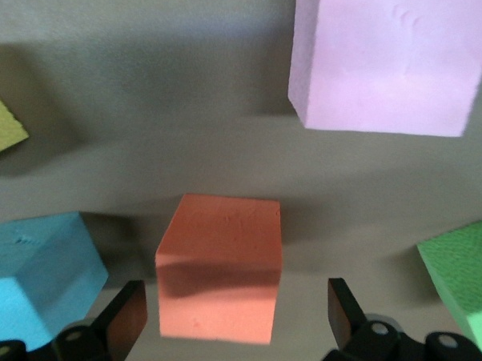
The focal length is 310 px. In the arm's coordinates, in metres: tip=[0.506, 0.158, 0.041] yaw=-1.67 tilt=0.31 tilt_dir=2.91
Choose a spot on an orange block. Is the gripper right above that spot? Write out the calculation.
Orange block: at (220, 266)
Going straight down, the gripper lands at: (237, 282)
Offset right in the picture: about -0.006 m
Offset up in the picture: about 0.021 m
Picture right, in the arm's axes = (cos(yaw), sin(yaw)) = (cos(-1.67), sin(-1.67)) = (-0.099, -0.995)
Picture up, in the arm's axes = (-sin(yaw), cos(yaw)) = (0.995, -0.099)
Move = offset right * picture right + offset up * picture up = -0.006 * (-0.099, -0.995) + 0.021 * (0.995, -0.099) = (0.021, 0.004) m
New position = tip + move = (0.506, 0.158) + (0.021, 0.004) = (0.527, 0.162) m
Length of the move = sqrt(0.021^2 + 0.004^2) = 0.021 m
Lined up (within 0.02 m)? 0.021 >= 0.02, so no
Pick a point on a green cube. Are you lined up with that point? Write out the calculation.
Green cube: at (472, 290)
Going straight down, the gripper lands at: (237, 282)
Offset right in the picture: about 0.131 m
Offset up in the picture: about -0.011 m
Picture right, in the arm's axes = (cos(yaw), sin(yaw)) = (cos(-1.67), sin(-1.67)) = (-0.099, -0.995)
Picture up, in the arm's axes = (-sin(yaw), cos(yaw)) = (0.995, -0.099)
Move = offset right * picture right + offset up * picture up = 0.131 * (-0.099, -0.995) + (-0.011) * (0.995, -0.099) = (-0.024, -0.129) m
New position = tip + move = (0.506, 0.158) + (-0.024, -0.129) = (0.482, 0.029) m
Length of the move = sqrt((-0.024)^2 + (-0.129)^2) = 0.131 m
Lined up (within 0.02 m)? 0.131 >= 0.02, so no
